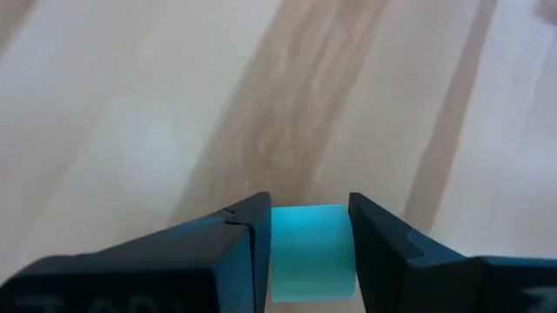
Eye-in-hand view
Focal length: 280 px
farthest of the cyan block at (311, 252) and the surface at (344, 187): the surface at (344, 187)
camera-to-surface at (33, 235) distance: 106 millimeters
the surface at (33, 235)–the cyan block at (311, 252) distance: 105 millimeters
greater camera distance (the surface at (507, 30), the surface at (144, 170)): the surface at (507, 30)
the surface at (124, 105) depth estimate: 116 millimeters
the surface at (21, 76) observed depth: 111 millimeters
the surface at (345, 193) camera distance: 126 millimeters
